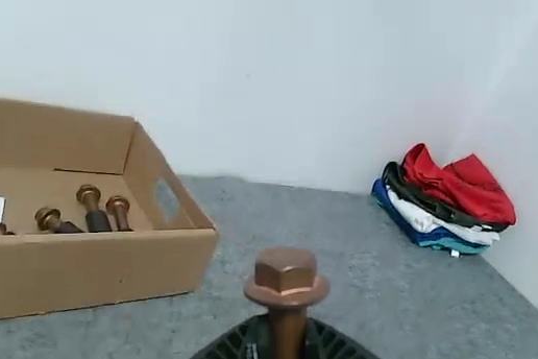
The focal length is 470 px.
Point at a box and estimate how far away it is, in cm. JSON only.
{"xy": [42, 150], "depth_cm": 43.3}
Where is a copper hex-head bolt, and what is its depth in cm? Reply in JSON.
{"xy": [286, 285], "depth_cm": 11.5}
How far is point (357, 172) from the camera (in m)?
0.717
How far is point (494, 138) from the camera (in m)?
0.739
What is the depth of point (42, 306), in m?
0.320
